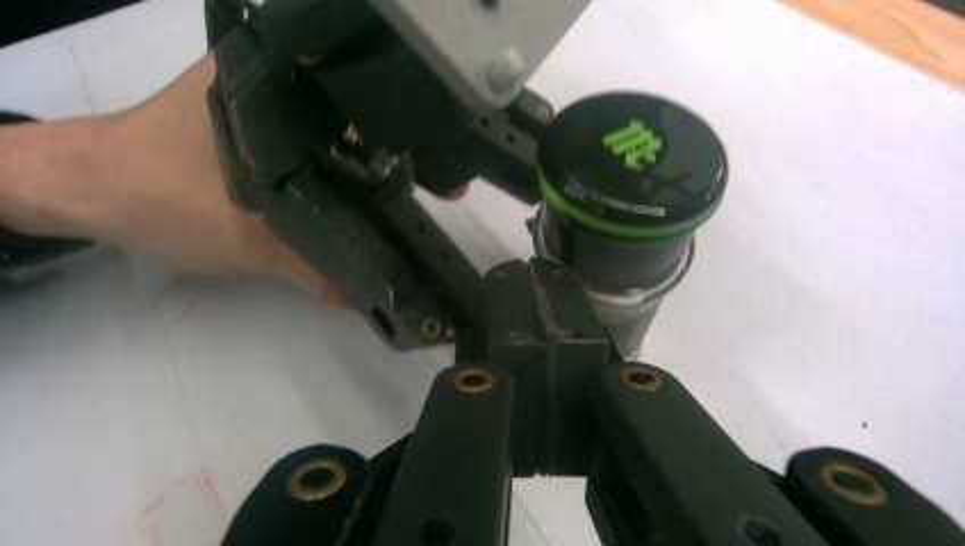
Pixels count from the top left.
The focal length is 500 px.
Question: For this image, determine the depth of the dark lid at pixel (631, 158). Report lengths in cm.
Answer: 10.5 centimetres

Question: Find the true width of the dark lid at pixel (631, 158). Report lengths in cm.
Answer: 3.8 centimetres

